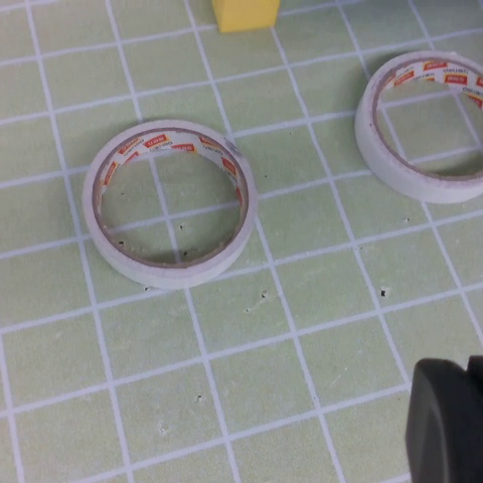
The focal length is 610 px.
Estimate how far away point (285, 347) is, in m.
0.346
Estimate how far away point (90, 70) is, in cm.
41.3
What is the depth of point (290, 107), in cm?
41.6
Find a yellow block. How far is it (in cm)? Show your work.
Pixel: (237, 15)
Opposite edges: (216, 16), (276, 16)
Size in the image = 276 - 216 = 60 px
Real size ≈ 4.1 cm
Distance from the camera = focal length · real size / size in the image = 610 · 4.1 / 60 = 41.7 cm
